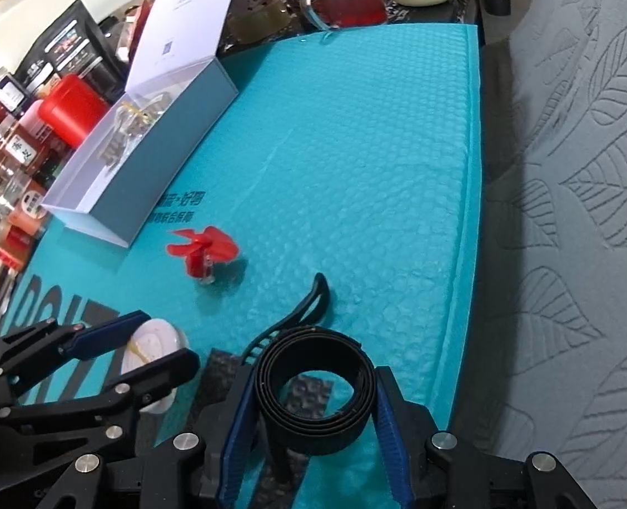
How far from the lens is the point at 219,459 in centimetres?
6.9

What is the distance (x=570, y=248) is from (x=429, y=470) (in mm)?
237

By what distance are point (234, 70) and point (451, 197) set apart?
0.366m

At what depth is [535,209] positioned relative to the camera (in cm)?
28.1

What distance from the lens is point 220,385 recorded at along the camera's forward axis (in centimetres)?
18.7

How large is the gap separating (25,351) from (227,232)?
164mm

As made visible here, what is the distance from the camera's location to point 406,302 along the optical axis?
0.554 ft

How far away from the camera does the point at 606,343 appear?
14.9 centimetres

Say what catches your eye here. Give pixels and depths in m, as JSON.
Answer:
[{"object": "red canister", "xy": [69, 108], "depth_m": 0.436}]

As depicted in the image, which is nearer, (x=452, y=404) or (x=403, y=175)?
(x=452, y=404)

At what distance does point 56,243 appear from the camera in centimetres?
40.2

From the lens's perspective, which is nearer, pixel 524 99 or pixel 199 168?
pixel 199 168

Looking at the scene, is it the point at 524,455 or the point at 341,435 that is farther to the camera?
the point at 524,455

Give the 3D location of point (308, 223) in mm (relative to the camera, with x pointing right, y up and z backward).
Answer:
(-3, 20, -222)

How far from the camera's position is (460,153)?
200 millimetres

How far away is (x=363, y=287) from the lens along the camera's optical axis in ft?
0.602

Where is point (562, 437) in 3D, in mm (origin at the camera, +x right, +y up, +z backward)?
(164, -115, -155)

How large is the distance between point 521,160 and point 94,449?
44.8 cm
